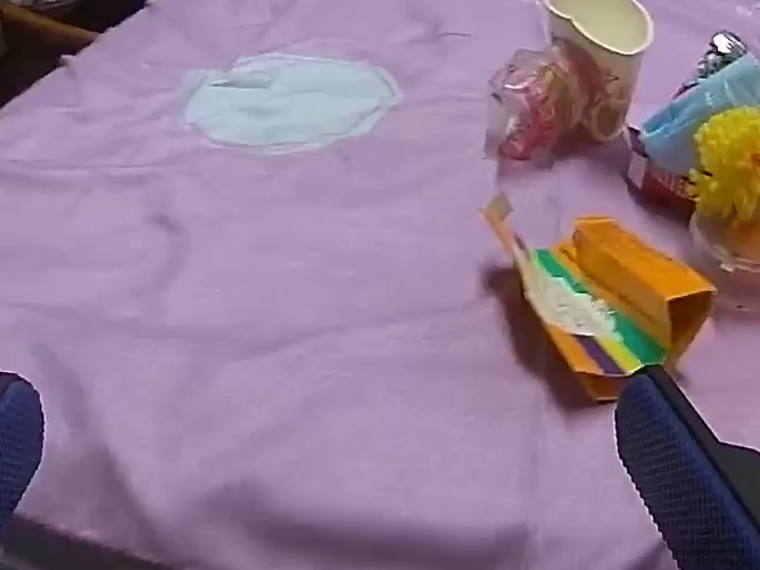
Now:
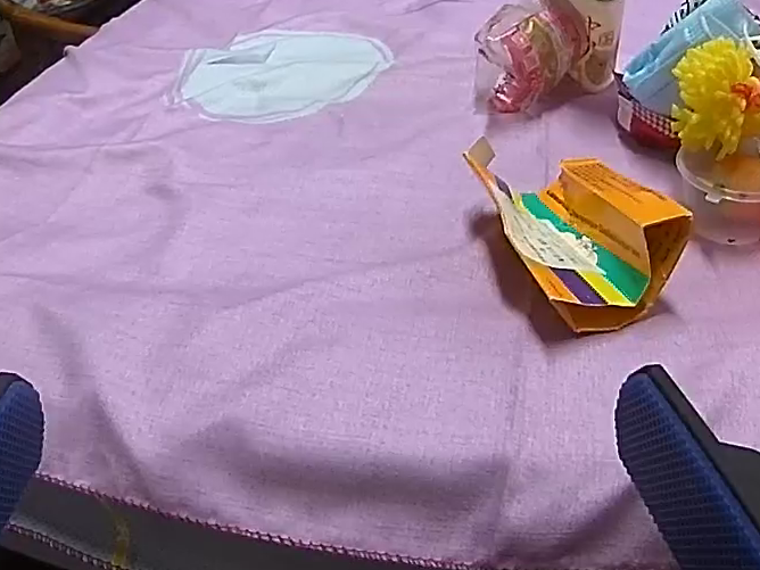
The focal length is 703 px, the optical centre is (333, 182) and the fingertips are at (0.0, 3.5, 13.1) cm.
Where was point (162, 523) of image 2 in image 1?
out of view
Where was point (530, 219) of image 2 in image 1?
[545, 278]
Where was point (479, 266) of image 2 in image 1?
[494, 324]
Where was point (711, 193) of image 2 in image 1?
[726, 262]
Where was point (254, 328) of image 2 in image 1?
[267, 380]
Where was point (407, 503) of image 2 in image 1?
[425, 568]
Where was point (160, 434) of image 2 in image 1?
[172, 489]
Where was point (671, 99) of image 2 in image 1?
[689, 163]
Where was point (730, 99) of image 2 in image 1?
[751, 169]
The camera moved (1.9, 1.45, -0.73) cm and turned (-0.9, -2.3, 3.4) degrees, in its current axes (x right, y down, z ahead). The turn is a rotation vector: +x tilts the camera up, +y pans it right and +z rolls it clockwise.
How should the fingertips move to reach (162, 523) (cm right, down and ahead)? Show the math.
Same point in image 1: out of view, so can't triangulate
Estimated depth ≈ 19.9 cm
Right of the camera ≈ -5.4 cm
Down from the camera ≈ 10.8 cm
From the fingertips = (right, down, depth) - fingertips = (-5.4, 10.8, 19.9) - (0.0, 3.5, 13.1) = (-5.4, 7.3, 6.8) cm
If I closed now, would that point be between the fingertips? no
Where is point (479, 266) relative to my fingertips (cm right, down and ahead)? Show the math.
Same point in image 1: (494, 324)
Lens distortion: small
With the camera's turn undone = (494, 324) rotated by (0.9, 2.3, -3.4) degrees = (531, 303)
Shift in x = 531 - 479 = 52 px
Pixels from centre = 531 - 333 = 198 px
Depth = (focal length × move right - pixels from centre × move ahead) / shift = (703 × 1.9 - 198 × (-0.73)) / 52 = (1335.7 - (-144.54)) / 52 = 1480.24 / 52 = 28.5 cm
Right of the camera ≈ 6.1 cm
Down from the camera ≈ 3.5 cm
From the fingertips = (right, down, depth) - fingertips = (6.1, 3.5, 28.5) - (0.0, 3.5, 13.1) = (6.1, 0.0, 15.4) cm
If I closed now, would that point be between the fingertips? no
